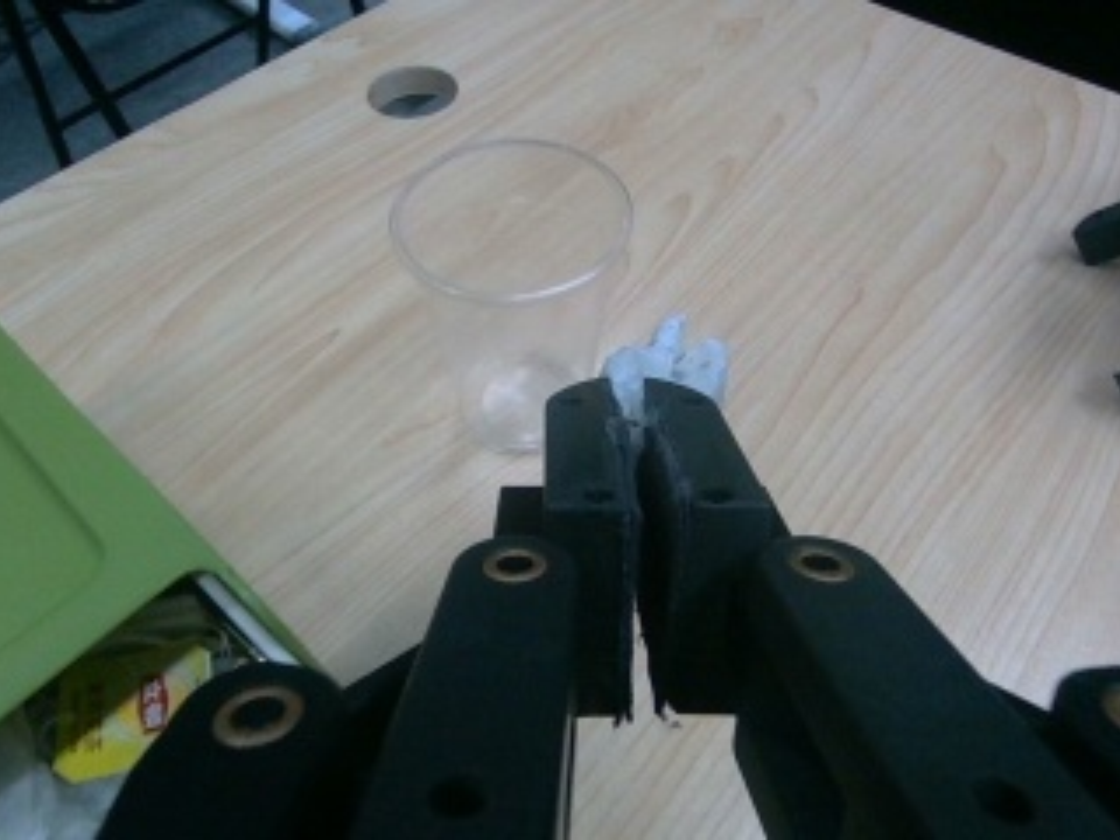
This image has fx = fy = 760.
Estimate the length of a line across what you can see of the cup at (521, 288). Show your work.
Physical size ≈ 5.9 cm
Endpoints: (437, 323), (628, 245)
Size in the image = √((628 − 437)² + (323 − 245)²) = 206 px
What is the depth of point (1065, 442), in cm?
28.4
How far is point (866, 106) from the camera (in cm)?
40.6
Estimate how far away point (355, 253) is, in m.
0.348
